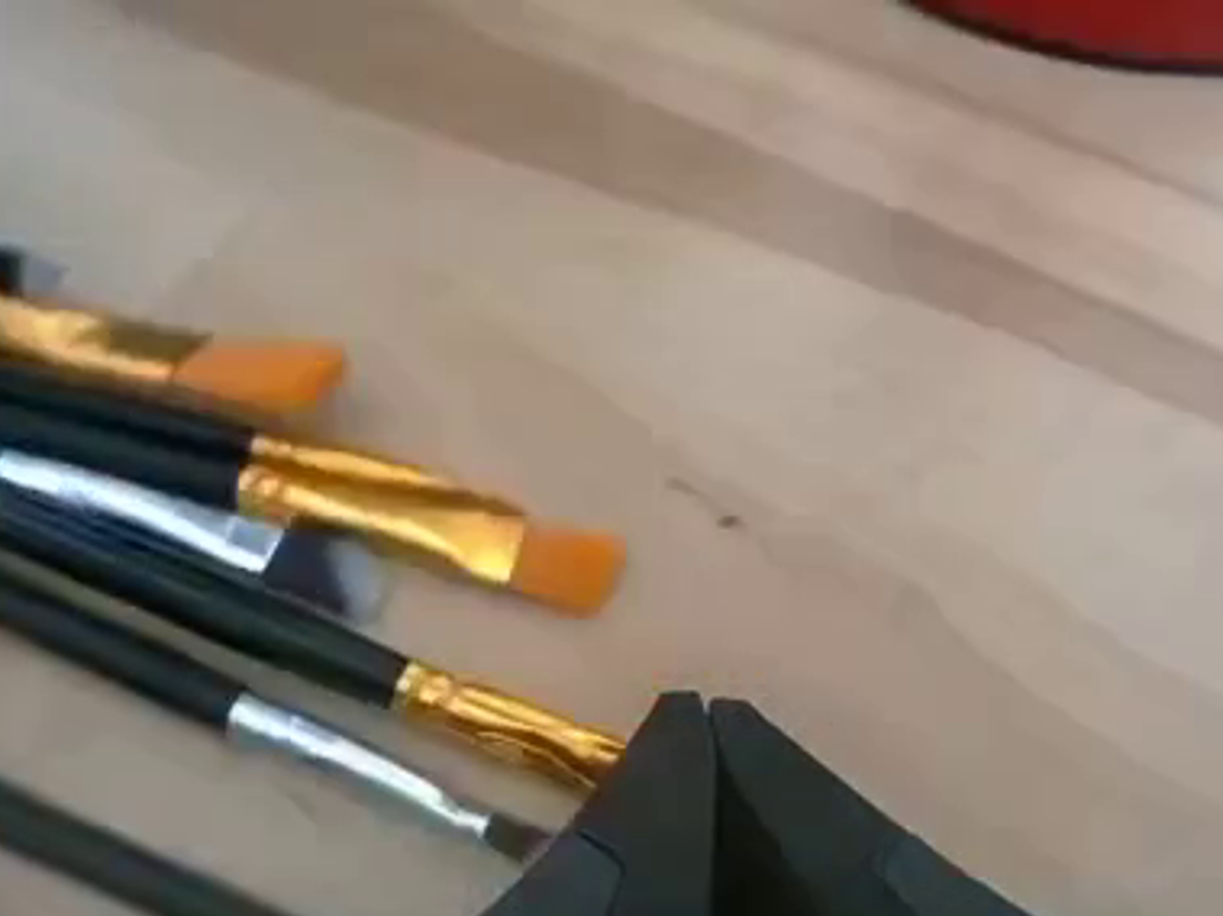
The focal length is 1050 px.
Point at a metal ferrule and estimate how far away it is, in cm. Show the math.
Position in the image: (262, 724)
Endpoints: (230, 711), (487, 816)
Apparent span = √((487 − 230)² + (816 − 711)²) = 278 px
Real span ≈ 3.0 cm
Distance = focal length × real span / apparent span = 1050 × 3.0 / 278 = 11.3 cm
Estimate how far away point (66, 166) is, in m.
0.153
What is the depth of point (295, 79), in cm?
16.0
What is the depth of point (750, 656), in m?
0.120
